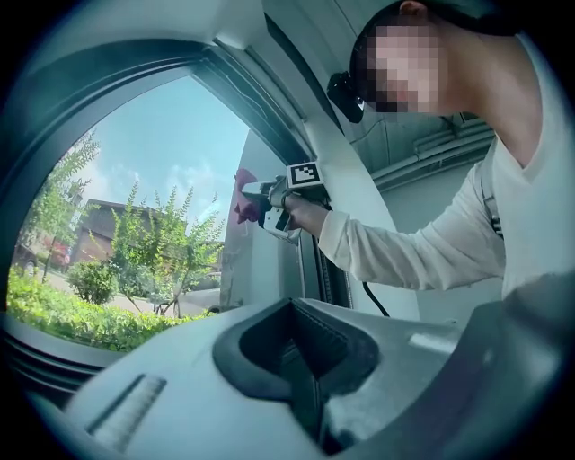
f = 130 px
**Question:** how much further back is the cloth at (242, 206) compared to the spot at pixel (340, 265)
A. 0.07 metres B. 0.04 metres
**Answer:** B

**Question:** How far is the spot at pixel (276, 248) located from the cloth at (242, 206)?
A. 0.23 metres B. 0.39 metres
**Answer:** B

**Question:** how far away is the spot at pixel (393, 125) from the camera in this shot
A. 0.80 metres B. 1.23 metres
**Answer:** B

